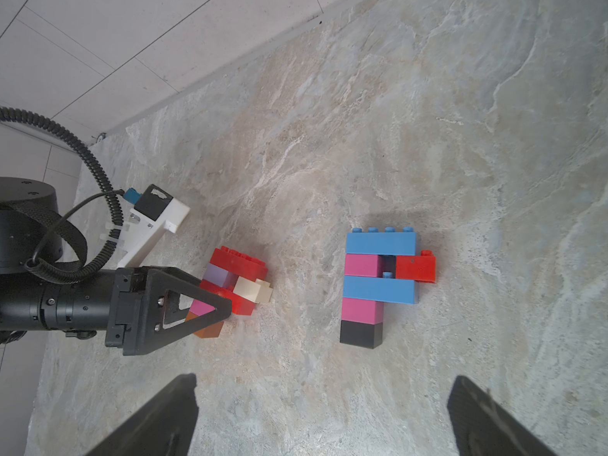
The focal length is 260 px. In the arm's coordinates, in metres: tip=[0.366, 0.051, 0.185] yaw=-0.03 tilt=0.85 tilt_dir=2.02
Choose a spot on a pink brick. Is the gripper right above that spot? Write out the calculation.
Pink brick: at (358, 310)
Going straight down, the gripper lands at: (406, 343)
Gap right in the picture ≈ -0.035 m
Gap up in the picture ≈ 0.027 m
Picture right, in the arm's axes = (cos(yaw), sin(yaw)) = (cos(-0.03), sin(-0.03)) = (1.000, -0.030)
Picture up, in the arm's axes = (-sin(yaw), cos(yaw)) = (0.030, 1.000)
Move = gap right * picture right + gap up * picture up = -0.035 * (1.000, -0.030) + 0.027 * (0.030, 1.000) = (-0.034, 0.028) m
Target = tip + move = (0.366, 0.051) + (-0.034, 0.028) = (0.332, 0.079) m
Distance to move = sqrt((-0.034)^2 + 0.028^2) = 0.044 m
Lined up (within 0.02 m)? 0.044 >= 0.02, so no
